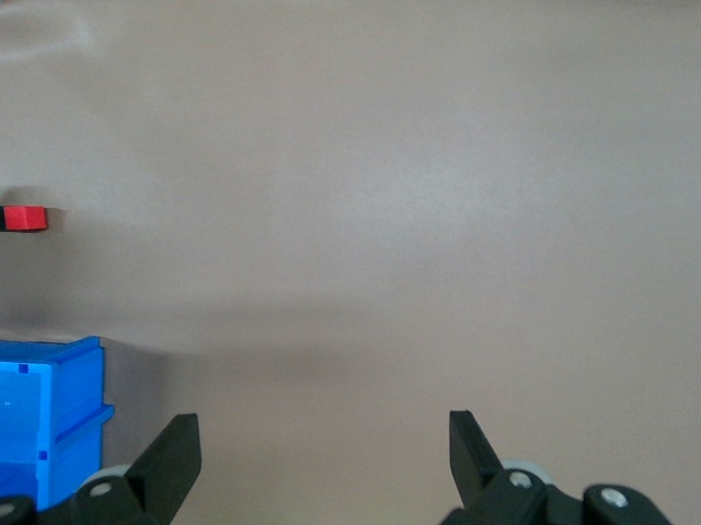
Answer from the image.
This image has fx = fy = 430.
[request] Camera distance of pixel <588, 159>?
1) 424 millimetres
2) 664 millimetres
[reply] 2
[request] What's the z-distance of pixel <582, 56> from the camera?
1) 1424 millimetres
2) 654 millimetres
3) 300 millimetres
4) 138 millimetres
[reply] 2
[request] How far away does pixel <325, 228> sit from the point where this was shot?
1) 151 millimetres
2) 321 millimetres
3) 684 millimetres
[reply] 3
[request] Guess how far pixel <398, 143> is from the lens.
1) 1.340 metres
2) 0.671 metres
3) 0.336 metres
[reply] 2
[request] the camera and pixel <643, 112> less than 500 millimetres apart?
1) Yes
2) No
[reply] 2
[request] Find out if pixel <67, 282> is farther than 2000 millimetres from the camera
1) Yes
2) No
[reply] 2
